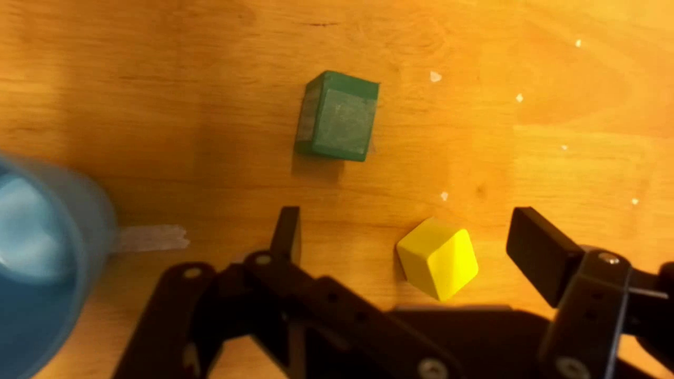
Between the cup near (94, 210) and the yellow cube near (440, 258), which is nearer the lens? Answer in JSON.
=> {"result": "cup"}
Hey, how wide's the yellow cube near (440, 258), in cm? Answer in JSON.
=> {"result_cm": 4.8}
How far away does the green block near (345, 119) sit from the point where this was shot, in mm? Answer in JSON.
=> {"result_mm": 191}
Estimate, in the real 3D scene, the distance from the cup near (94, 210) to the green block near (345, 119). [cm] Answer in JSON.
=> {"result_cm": 12.0}
